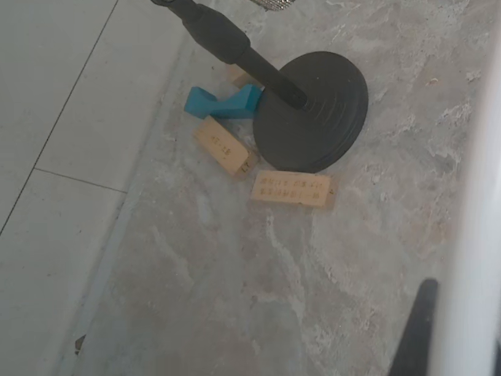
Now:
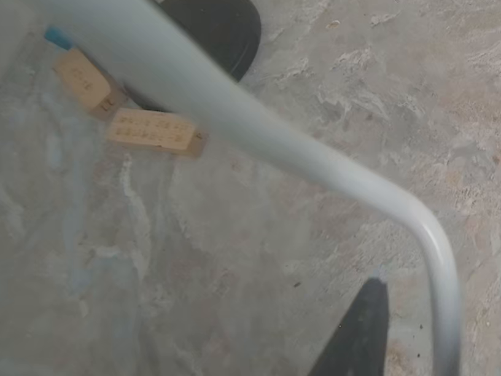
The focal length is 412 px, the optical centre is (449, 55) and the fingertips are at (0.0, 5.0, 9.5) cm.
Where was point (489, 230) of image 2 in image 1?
out of view
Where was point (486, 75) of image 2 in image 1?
out of view
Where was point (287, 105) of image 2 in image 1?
[402, 159]
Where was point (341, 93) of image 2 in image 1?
[449, 146]
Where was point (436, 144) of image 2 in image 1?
out of view
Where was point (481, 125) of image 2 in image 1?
out of view
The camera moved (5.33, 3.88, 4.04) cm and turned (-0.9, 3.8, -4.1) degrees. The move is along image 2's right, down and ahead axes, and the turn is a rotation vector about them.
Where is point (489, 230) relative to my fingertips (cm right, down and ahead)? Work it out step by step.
Match in image 1: out of view, so can't triangulate
Estimated depth ~ 24.6 cm
Right of the camera ~ 2.4 cm
Down from the camera ~ 9.8 cm
From the fingertips = (right, down, depth) - fingertips = (2.4, 9.8, 24.6) - (0.0, 5.0, 9.5) = (2.4, 4.8, 15.1) cm
If I closed now, would that point be between the fingertips? no
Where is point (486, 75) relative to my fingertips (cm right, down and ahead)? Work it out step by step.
Match in image 1: out of view, so can't triangulate
Estimated depth ~ 29.5 cm
Right of the camera = (x - centre x) * depth / focal length = (486 - 449) * 29.5 / 412 = 2.6 cm
Down from the camera = (y - centre y) * depth / focal length = (75 - 55) * 29.5 / 412 = 1.4 cm
From the fingertips = (right, down, depth) - fingertips = (2.6, 1.4, 29.5) - (0.0, 5.0, 9.5) = (2.6, -3.6, 20.0) cm
If I closed now, would that point be between the fingertips? no
